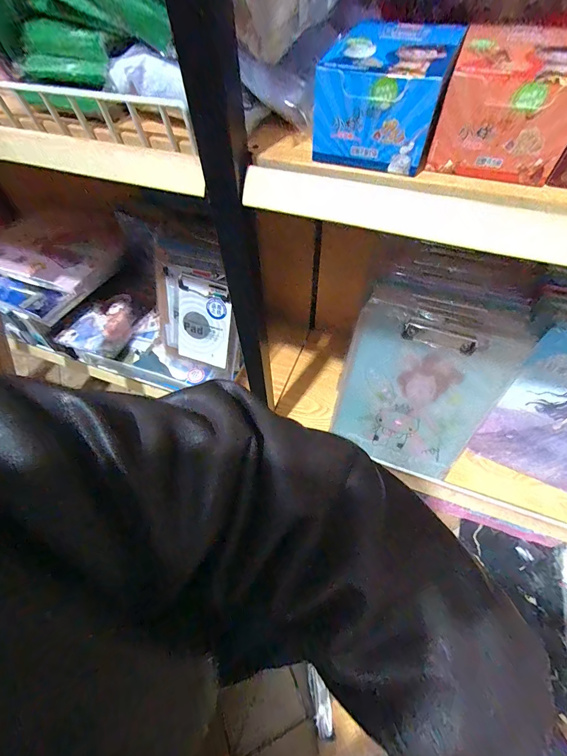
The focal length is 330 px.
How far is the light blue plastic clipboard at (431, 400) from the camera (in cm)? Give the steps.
Opposite edges: (350, 343), (510, 384)
True size: about 26.8 cm
Size in the image = sqrt((510 - 350)^2 + (384 - 343)^2) = 165 px
Distance from the camera = focal length * true size / size in the image = 330 * 26.8 / 165 = 53.6 cm
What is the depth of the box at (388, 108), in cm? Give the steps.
Opposite edges: (314, 73), (450, 73)
True size: about 9.8 cm
Size in the image = 450 - 314 = 136 px
Distance from the camera = focal length * true size / size in the image = 330 * 9.8 / 136 = 23.8 cm
